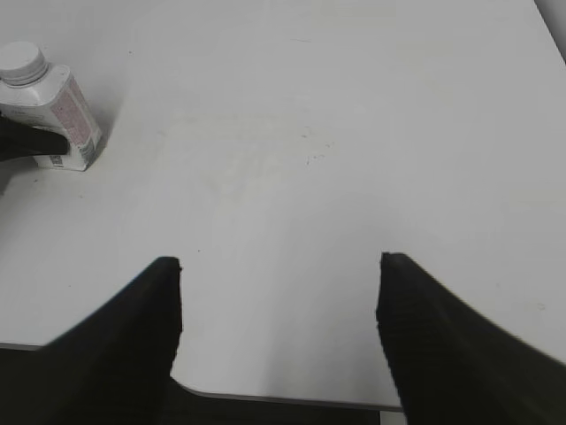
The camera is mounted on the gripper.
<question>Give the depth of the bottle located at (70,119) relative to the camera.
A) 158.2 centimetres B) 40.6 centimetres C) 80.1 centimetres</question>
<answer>B</answer>
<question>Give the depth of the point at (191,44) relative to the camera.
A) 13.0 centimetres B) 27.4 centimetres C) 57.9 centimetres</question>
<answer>C</answer>
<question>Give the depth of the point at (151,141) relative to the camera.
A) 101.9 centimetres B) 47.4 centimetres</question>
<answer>B</answer>
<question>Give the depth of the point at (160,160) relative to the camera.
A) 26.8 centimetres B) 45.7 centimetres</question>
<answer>B</answer>
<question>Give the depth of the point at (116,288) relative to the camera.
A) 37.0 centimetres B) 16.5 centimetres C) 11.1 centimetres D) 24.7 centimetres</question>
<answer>A</answer>
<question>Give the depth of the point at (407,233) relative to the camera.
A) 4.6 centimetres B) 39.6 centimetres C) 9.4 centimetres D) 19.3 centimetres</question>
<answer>B</answer>
